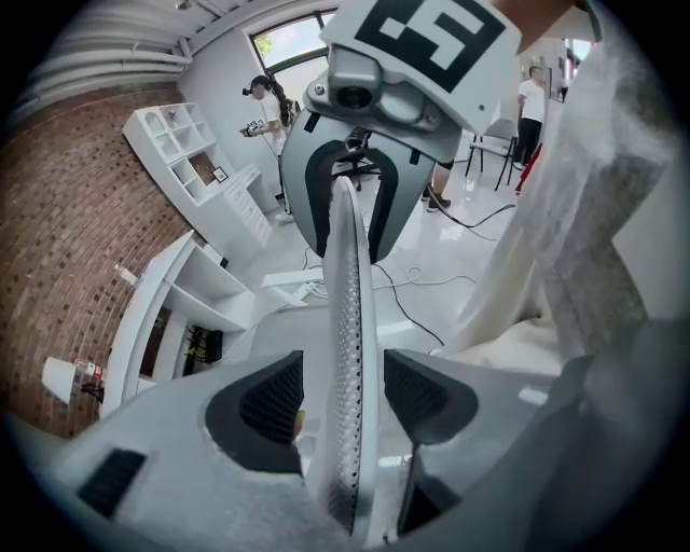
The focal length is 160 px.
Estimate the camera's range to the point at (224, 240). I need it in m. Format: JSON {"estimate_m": 1.577}
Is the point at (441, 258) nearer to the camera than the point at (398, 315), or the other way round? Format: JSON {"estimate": "point at (398, 315)"}
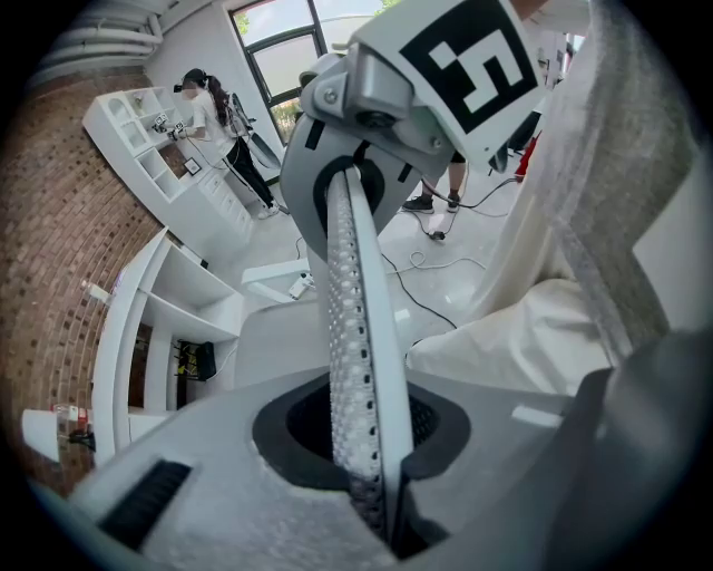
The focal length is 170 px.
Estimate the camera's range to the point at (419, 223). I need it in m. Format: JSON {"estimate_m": 1.238}
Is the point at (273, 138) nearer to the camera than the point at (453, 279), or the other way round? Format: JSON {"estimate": "point at (453, 279)"}
